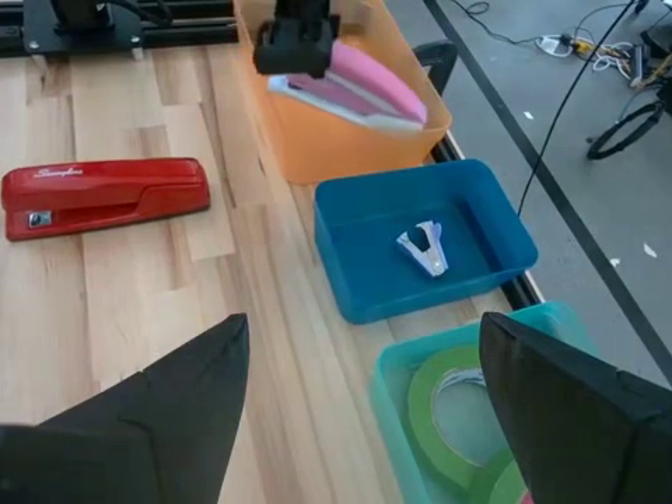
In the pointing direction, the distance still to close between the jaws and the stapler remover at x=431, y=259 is 33 cm.
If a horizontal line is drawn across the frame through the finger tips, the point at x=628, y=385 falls below it.
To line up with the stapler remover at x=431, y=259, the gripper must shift right.
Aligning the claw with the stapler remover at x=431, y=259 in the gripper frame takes 9 cm to the right and 11 cm down.
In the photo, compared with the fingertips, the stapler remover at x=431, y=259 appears higher.
